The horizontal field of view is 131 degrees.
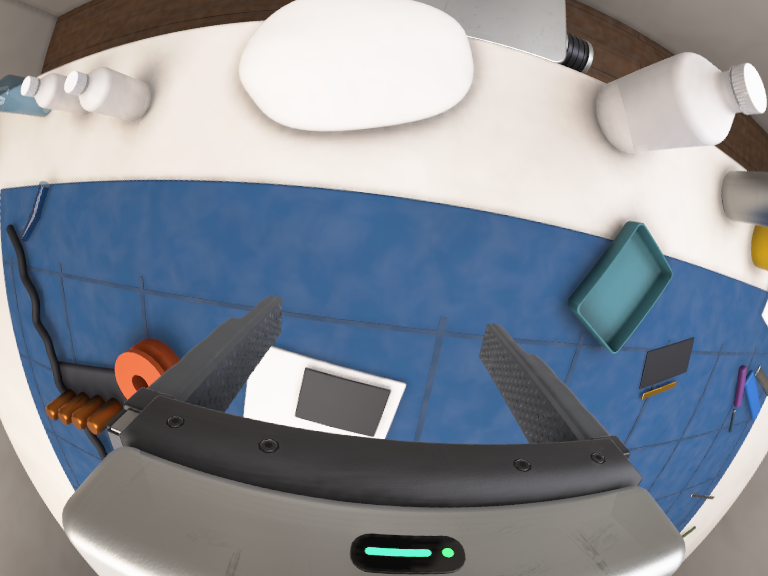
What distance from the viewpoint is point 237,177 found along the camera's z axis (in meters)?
0.352

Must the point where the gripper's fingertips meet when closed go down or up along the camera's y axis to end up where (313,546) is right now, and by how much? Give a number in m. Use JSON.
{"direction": "down", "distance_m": 0.016}

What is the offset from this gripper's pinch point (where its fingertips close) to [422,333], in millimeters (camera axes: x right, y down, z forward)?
(46, 28, 186)

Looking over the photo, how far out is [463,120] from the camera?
1.108 ft

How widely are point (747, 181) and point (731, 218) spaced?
82mm

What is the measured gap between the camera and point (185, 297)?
14.95 inches

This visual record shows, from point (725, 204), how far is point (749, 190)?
0.062 m

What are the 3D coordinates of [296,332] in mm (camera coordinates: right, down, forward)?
(-106, 54, 393)

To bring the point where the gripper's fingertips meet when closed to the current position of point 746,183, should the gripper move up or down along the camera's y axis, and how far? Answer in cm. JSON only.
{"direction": "up", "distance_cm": 19.2}

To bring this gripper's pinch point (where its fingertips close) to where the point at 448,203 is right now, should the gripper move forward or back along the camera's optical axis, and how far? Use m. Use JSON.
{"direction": "forward", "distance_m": 0.156}

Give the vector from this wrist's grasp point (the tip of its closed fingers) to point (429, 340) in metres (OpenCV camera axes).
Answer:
(0.055, 0.037, 0.190)

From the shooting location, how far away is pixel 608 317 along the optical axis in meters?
0.389

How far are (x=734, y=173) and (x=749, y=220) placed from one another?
8.4 cm

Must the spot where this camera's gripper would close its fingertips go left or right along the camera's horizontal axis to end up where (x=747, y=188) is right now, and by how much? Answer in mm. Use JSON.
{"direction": "right", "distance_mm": 574}

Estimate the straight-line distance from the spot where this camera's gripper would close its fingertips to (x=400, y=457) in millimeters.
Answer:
139

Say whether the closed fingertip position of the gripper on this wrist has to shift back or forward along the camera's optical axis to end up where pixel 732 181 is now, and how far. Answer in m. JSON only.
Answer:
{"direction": "forward", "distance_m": 0.110}

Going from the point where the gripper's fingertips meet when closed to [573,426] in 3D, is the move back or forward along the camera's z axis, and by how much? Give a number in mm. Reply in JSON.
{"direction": "back", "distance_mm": 106}

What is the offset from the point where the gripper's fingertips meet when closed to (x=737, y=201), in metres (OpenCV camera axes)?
(0.575, -0.166, 0.105)

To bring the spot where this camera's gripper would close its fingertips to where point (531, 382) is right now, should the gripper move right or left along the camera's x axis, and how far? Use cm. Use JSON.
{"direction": "right", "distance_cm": 6.6}

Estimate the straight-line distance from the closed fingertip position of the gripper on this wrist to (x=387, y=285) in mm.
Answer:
174
